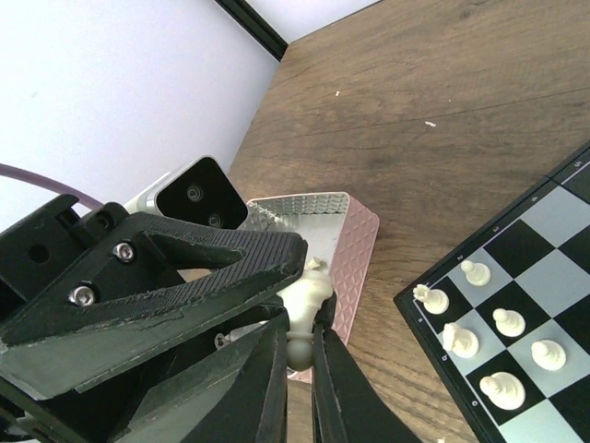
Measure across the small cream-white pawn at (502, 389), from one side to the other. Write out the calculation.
Real span ≈ 2.0 cm
Edge pixels: (491, 401), (515, 377)
Apparent span = √((515 - 491)² + (401 - 377)²) = 34 px
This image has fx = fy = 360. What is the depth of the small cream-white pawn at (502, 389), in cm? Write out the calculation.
Depth = focal length × real span / apparent span = 360 × 2.0 / 34 = 21.2 cm
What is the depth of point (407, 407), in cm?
26.3
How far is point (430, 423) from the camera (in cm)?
24.7
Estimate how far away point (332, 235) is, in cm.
39.1
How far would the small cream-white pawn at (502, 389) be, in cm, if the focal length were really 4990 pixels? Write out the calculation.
Depth = focal length × real span / apparent span = 4990 × 2.0 / 34 = 293.5 cm
